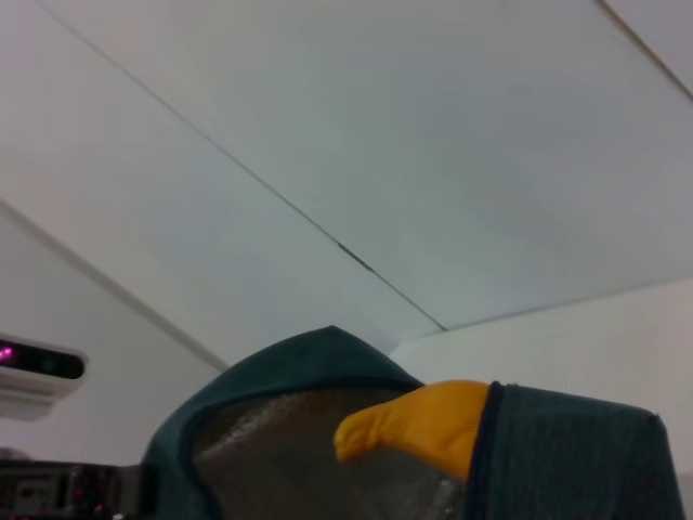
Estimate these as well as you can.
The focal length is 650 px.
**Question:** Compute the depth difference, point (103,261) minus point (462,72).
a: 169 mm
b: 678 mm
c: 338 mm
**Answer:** b

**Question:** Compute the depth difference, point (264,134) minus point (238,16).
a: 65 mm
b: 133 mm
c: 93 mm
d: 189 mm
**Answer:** c

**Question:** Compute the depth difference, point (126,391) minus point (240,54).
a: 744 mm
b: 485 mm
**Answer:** a

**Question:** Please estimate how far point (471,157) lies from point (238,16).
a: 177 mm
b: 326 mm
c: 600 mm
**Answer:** a

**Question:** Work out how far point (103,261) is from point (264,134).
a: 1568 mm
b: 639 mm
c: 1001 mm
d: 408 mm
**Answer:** b

